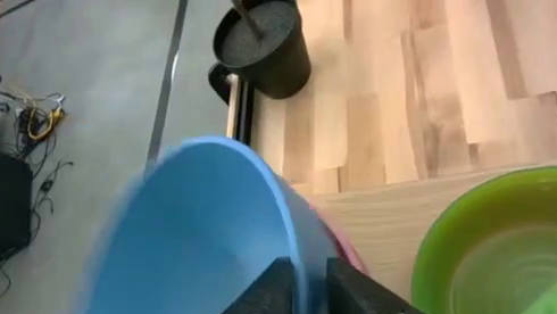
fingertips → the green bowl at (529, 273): 15.0 cm.
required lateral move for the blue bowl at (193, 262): Left.
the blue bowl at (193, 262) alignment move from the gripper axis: Left by 5.4 cm, down by 3.8 cm.
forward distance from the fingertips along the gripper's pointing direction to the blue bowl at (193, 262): 7.7 cm.
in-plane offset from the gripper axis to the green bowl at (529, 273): Right by 12.3 cm, down by 4.3 cm.
